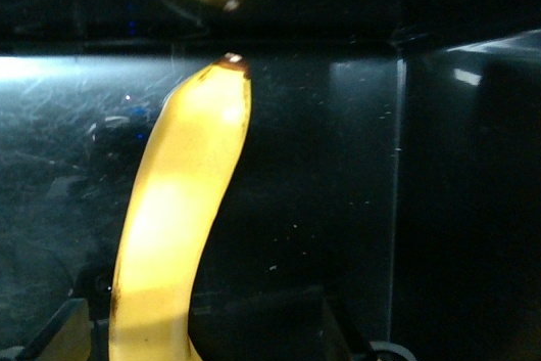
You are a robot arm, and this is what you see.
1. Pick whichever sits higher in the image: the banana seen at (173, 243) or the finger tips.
The banana seen at (173, 243)
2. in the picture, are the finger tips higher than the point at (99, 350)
Yes
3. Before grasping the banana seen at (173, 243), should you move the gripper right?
No
